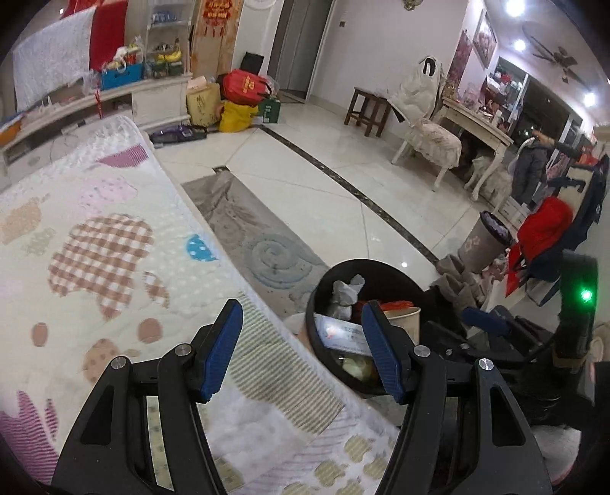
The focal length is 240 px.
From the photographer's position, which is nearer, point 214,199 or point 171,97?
point 214,199

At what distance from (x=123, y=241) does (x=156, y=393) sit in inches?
7.72

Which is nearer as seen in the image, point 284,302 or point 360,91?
point 284,302

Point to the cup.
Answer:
(404, 320)

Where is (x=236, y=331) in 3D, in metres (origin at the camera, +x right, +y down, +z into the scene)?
(-0.030, 0.039, 0.104)

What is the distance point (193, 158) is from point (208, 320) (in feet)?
4.514

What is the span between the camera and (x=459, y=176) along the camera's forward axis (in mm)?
2346

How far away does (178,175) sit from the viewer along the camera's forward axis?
111.0 centimetres

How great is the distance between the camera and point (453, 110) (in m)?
1.764

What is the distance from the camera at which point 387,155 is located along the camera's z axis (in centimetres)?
205.7

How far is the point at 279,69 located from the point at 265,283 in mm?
3345

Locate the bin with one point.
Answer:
(384, 270)

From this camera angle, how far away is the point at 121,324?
14.2 centimetres

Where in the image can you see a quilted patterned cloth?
[95,247]

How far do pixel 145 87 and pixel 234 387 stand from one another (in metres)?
1.762

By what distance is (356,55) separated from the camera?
2.215 m

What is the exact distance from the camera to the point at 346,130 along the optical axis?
7.586 ft

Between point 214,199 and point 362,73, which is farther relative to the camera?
point 362,73

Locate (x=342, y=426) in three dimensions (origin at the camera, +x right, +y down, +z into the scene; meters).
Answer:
(0.029, 0.125, 0.130)

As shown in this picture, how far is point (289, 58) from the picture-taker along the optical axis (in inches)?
102.37
